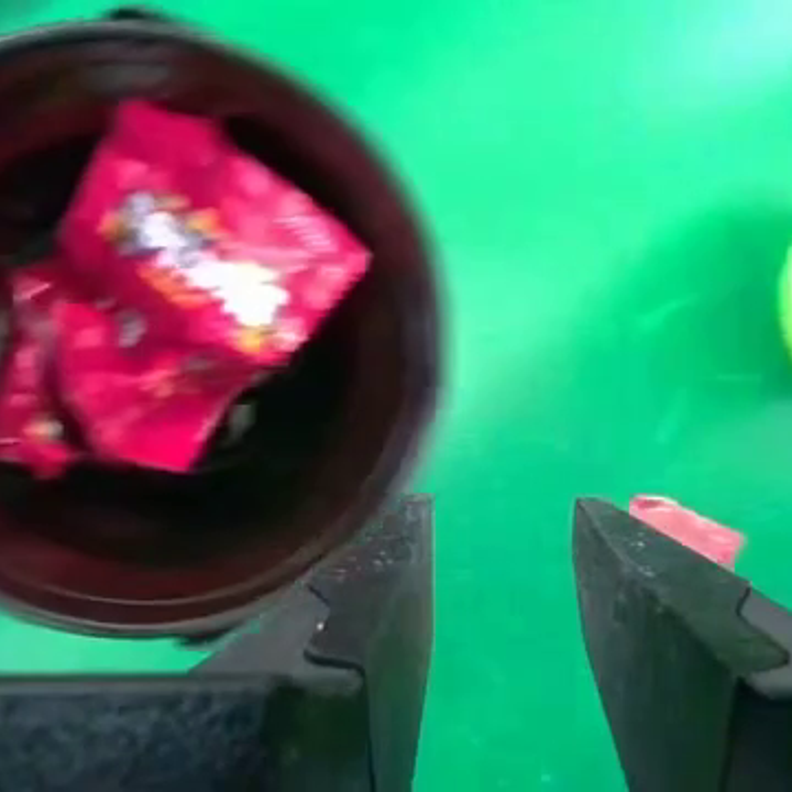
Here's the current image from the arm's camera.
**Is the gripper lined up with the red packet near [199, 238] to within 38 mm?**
No

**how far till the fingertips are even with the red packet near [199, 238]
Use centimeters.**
The along-axis distance from the fingertips to the red packet near [199, 238] works out to 12.8 cm.

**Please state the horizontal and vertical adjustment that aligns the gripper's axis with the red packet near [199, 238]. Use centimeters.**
To line the gripper up with the red packet near [199, 238] in its own frame, it should move 8.6 cm left and 2.8 cm up.

